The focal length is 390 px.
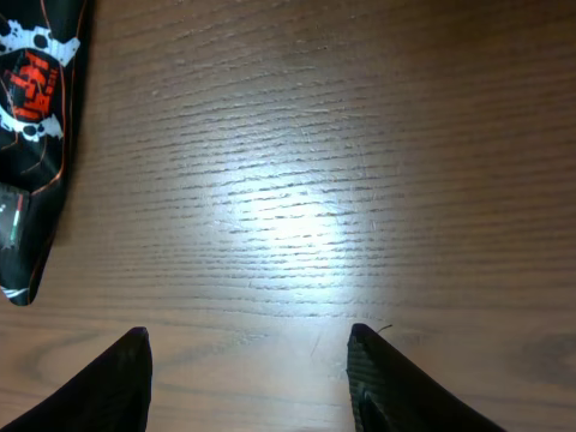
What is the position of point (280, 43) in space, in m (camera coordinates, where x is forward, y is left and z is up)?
(0.142, 0.003, 0.063)

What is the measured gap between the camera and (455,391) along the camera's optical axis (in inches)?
9.06

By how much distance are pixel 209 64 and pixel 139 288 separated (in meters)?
0.133

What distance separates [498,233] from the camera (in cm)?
17.4

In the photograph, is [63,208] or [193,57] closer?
[193,57]

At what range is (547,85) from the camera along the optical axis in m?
0.142

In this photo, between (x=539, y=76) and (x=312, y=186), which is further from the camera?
(x=312, y=186)

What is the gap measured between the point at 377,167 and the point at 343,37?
2.05 inches

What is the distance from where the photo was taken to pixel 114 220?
0.192 metres

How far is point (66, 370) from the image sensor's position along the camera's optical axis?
26.8 centimetres

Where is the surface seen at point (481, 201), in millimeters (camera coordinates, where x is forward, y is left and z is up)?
(167, -78, 6)

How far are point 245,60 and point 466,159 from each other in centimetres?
9.3

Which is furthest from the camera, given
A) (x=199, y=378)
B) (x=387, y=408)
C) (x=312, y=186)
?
(x=199, y=378)

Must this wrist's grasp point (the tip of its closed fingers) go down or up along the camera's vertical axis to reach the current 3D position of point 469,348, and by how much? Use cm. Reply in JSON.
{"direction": "down", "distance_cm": 3.4}

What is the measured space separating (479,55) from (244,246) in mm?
123

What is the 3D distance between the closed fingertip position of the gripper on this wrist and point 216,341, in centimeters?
14.7

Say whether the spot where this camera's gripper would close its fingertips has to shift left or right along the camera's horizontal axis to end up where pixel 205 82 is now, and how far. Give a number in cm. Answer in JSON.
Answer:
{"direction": "left", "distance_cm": 2.2}

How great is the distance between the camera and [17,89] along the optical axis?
0.147 meters

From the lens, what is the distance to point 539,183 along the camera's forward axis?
16.1 cm

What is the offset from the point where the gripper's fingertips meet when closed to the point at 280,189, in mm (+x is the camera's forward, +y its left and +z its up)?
(79, -6, 46)

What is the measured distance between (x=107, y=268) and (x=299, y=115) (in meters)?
0.138

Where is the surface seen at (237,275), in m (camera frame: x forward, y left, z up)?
(0.202, 0.027, -0.031)

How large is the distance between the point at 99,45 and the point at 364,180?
0.396 ft

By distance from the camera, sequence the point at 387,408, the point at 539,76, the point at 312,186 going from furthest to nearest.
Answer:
1. the point at 312,186
2. the point at 539,76
3. the point at 387,408

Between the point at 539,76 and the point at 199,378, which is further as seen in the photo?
the point at 199,378

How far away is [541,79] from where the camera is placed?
5.57 inches

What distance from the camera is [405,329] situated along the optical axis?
8.23 inches
